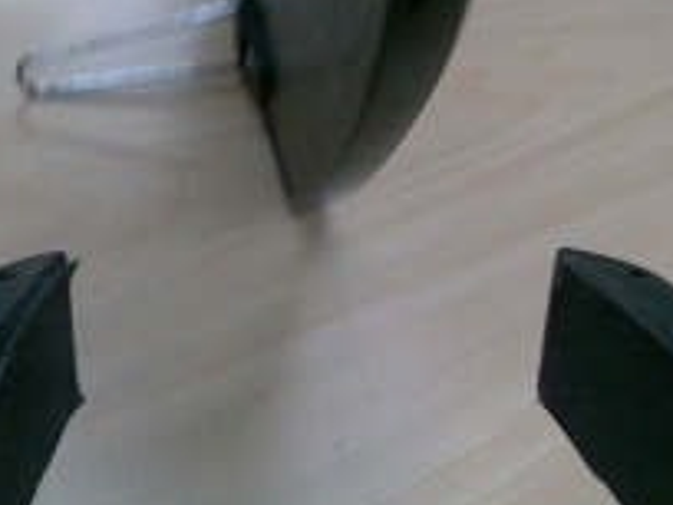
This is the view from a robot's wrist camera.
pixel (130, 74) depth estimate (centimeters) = 23
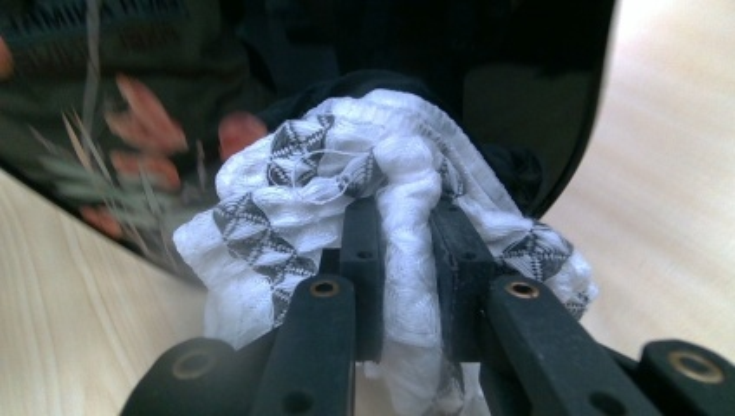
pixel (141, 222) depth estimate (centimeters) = 14
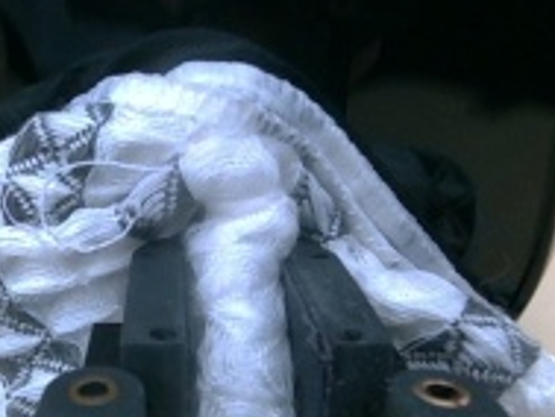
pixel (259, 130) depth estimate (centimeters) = 10
